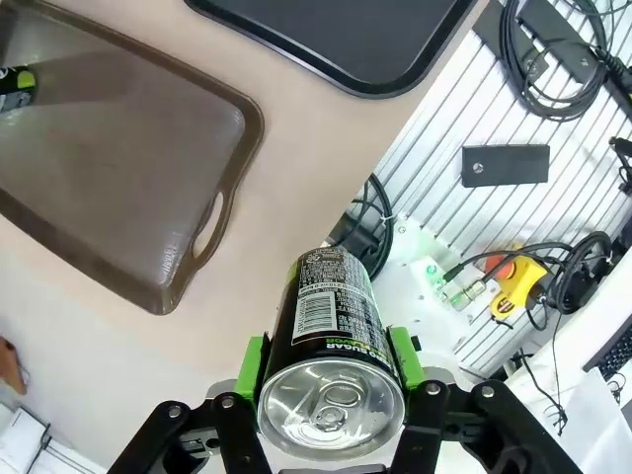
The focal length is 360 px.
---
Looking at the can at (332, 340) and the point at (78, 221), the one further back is the point at (78, 221).
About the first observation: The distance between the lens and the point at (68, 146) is 33.5 centimeters.
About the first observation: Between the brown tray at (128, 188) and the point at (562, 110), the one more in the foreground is the brown tray at (128, 188).
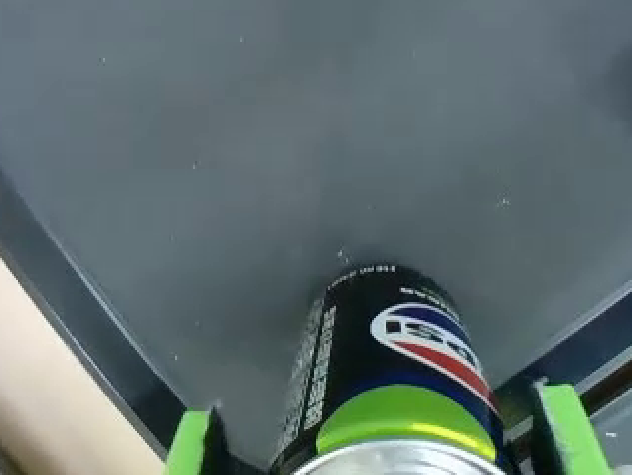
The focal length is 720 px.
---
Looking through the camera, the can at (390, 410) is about 12.3 centimeters away.
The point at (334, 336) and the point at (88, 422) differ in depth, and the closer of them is the point at (334, 336).
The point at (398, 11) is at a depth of 20.7 centimeters.
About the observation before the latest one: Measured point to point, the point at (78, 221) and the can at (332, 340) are 40.8 centimeters apart.
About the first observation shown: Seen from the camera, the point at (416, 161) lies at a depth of 49.2 centimeters.
